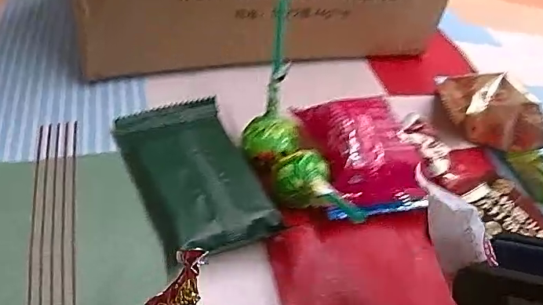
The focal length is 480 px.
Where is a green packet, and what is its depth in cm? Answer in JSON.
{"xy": [202, 194], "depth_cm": 20.3}
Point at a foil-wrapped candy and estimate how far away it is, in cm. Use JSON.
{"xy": [490, 109], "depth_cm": 22.9}
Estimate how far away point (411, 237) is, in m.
0.207
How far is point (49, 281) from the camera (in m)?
0.184
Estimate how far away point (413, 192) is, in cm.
20.7
